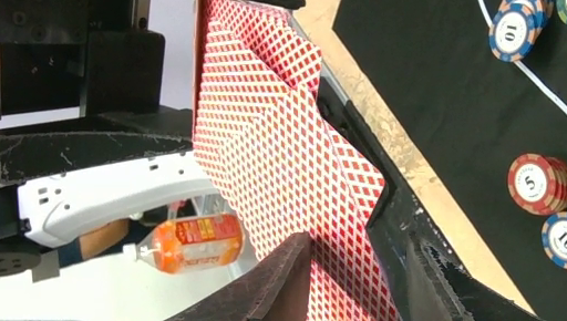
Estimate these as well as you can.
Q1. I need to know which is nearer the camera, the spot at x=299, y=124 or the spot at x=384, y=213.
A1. The spot at x=299, y=124

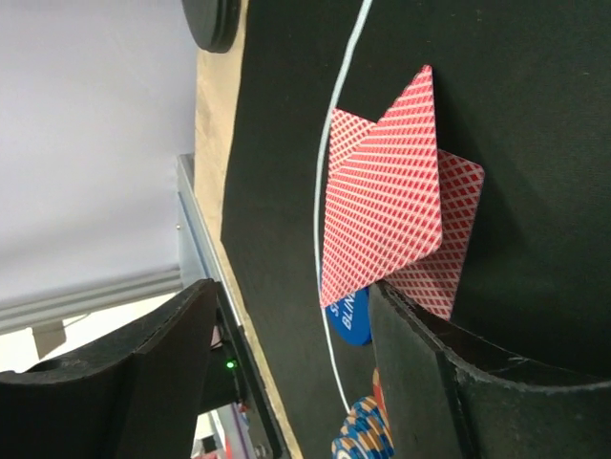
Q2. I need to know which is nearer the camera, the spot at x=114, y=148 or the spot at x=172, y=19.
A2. The spot at x=172, y=19

